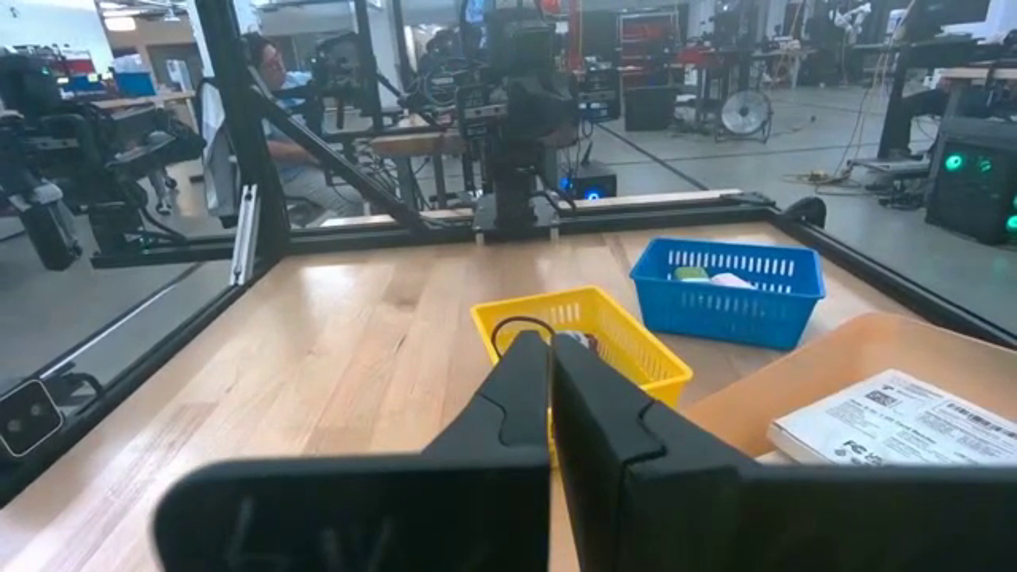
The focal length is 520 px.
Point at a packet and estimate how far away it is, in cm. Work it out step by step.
Pixel: (890, 417)
Endpoints: (785, 416), (1005, 418)
Span in the image = √((1005 - 785)² + (418 - 416)²) = 220 px
True span ≈ 12.3 cm
Distance from the camera = focal length × true span / span in the image = 520 × 12.3 / 220 = 29.1 cm
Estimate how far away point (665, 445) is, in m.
0.07
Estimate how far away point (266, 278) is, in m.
0.69
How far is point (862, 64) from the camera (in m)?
4.05
